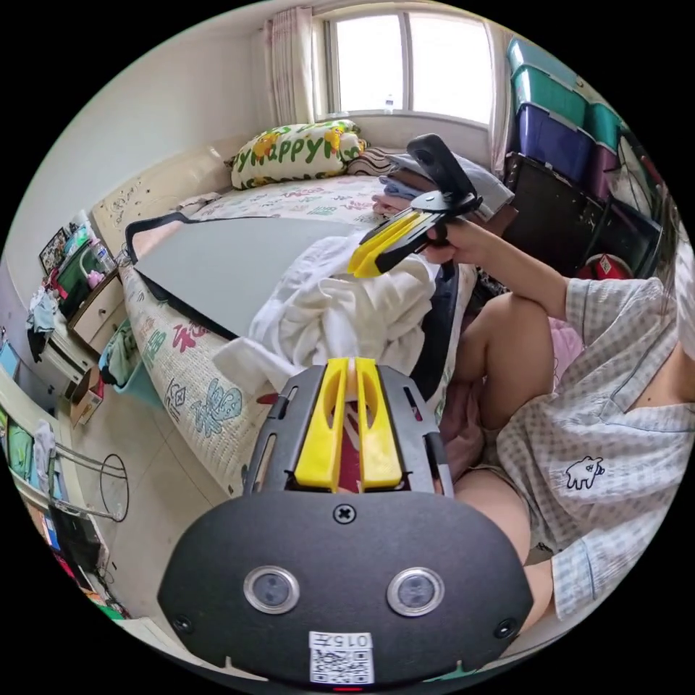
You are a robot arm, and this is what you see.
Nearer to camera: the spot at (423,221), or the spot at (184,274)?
the spot at (423,221)

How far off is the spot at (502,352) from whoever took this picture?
13.5 in

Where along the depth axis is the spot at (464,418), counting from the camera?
19.6 in

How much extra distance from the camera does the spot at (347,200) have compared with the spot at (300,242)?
10.1 in

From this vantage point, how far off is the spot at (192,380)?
10.8 in

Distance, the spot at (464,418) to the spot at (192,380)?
25.0 in

